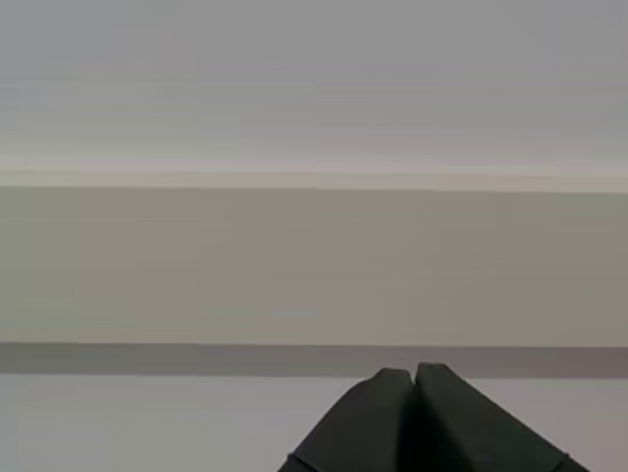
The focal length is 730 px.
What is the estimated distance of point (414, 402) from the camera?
0.297ft

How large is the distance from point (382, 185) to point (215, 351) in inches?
5.76

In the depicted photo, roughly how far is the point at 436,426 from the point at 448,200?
318 millimetres

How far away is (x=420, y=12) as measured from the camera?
1.267 feet

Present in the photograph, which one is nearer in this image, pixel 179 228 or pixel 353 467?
pixel 353 467

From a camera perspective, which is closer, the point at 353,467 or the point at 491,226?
the point at 353,467

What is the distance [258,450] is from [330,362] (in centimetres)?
7.7

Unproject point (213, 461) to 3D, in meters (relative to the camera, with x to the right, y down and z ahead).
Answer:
(-0.065, 0.146, 0.466)

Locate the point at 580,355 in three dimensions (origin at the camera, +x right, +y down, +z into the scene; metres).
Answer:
(0.163, 0.073, 0.439)

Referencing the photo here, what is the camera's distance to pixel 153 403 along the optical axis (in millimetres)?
457

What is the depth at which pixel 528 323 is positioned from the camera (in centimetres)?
41.5

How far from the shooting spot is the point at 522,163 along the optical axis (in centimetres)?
40.6

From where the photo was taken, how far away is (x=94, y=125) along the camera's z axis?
40.4 cm

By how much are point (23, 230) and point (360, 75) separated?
20.2 cm

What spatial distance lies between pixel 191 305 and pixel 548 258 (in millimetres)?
205

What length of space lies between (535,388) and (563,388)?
1.8cm

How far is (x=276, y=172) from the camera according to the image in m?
0.41

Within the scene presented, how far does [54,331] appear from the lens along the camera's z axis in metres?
0.44

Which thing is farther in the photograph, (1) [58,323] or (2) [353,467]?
(1) [58,323]

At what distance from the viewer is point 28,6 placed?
388 mm

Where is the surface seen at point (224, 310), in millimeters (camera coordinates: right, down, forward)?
(-52, 44, 426)
